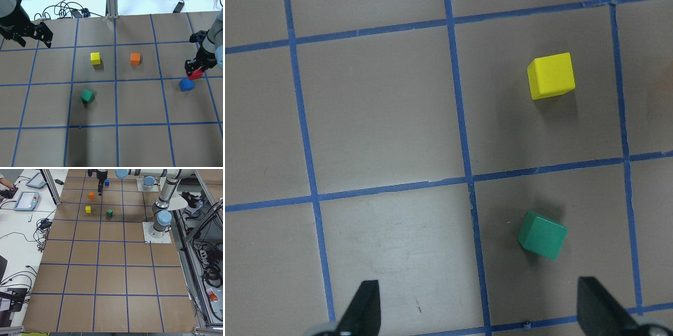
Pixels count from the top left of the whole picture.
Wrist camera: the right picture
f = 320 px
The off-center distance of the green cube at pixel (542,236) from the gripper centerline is 11.3 centimeters to the right.
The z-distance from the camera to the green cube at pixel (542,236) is 45.2 centimeters.
